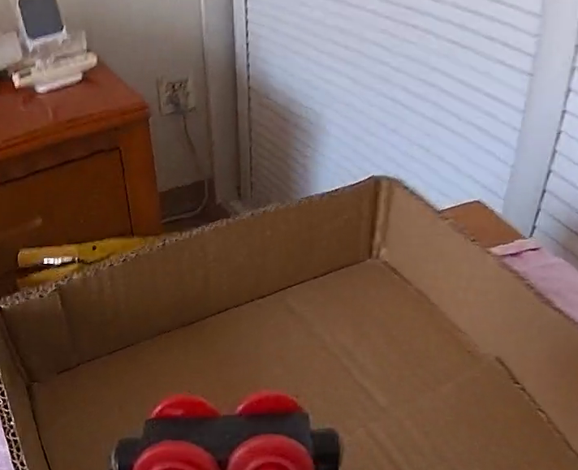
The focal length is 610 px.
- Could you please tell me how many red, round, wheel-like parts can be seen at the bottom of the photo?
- Four
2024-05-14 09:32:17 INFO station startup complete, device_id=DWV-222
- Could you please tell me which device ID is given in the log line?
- The device ID in the log line is DWV-222.
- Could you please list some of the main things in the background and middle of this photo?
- Cardboard box, wooden cabinet, white slatted doors, wall outlet
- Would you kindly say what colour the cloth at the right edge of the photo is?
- Pink
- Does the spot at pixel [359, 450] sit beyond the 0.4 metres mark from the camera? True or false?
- False.
